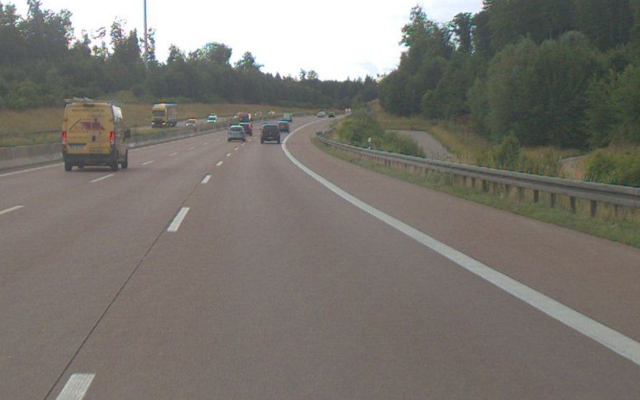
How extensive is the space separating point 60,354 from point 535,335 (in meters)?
3.63

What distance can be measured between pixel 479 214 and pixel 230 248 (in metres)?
8.59

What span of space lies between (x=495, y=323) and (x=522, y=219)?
12.6 m

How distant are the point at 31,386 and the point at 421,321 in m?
3.81

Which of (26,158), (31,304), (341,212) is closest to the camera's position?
(31,304)

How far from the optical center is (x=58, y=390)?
709cm

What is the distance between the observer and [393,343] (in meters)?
8.93

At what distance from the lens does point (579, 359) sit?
842 centimetres

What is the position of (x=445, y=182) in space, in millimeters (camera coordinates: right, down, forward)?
(3731, -501, 35462)

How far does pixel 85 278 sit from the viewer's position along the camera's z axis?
12.6 m

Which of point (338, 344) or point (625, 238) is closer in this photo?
point (338, 344)

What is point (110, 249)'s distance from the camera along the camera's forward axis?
51.5 feet

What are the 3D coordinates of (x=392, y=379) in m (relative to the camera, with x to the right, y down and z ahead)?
(0.46, 1.09, 7.63)

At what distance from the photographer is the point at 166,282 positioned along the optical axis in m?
12.2

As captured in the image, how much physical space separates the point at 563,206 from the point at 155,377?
1677 cm

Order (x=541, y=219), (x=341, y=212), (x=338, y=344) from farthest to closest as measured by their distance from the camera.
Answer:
(x=341, y=212)
(x=541, y=219)
(x=338, y=344)

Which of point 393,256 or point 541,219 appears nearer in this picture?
point 393,256

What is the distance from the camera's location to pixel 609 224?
63.9ft

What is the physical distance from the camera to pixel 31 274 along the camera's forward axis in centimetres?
1293

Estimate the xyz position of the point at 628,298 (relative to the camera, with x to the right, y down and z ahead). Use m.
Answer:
(2.94, 0.90, 11.48)

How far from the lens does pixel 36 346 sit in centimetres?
853

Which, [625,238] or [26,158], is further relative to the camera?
[26,158]

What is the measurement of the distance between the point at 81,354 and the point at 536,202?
58.5 feet
